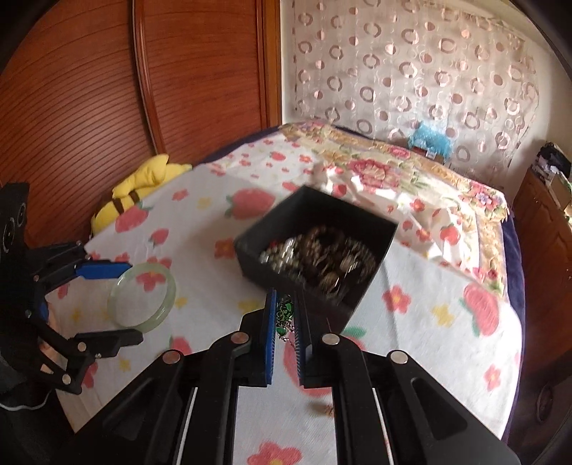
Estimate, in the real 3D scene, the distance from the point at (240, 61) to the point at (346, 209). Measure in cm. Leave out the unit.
111
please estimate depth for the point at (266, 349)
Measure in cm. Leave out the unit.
8
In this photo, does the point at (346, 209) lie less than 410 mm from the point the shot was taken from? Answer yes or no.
Yes
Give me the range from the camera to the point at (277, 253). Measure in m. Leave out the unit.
0.25
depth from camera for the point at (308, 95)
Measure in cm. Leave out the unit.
182
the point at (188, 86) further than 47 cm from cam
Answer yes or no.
Yes
